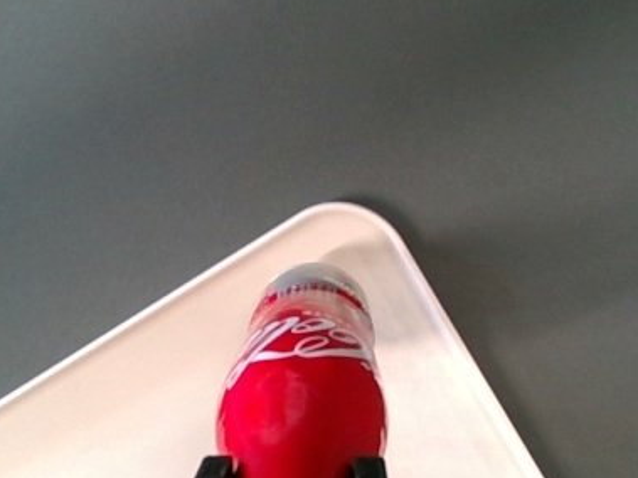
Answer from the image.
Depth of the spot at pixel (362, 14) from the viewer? roughly 269 mm
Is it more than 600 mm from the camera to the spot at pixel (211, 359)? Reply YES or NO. NO
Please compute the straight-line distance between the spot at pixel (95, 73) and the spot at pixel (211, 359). roughly 138 mm
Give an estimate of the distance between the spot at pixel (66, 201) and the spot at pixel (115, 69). roughly 64 mm
